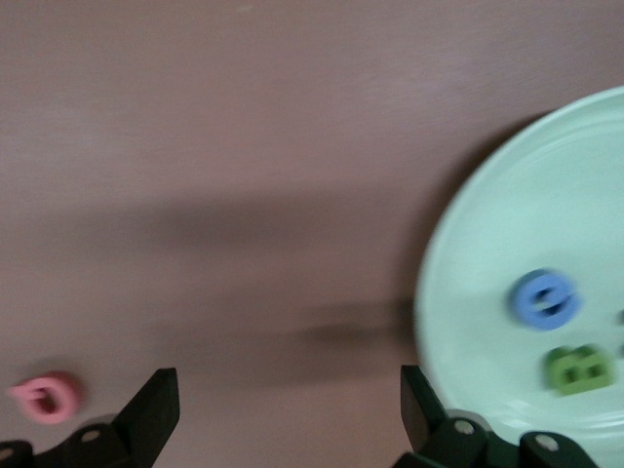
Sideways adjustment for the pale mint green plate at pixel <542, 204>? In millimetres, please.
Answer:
126 mm right
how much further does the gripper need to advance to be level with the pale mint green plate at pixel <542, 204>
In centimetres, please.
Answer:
around 3.2 cm
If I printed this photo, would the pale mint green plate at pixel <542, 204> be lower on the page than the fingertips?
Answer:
no
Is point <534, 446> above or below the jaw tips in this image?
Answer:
below
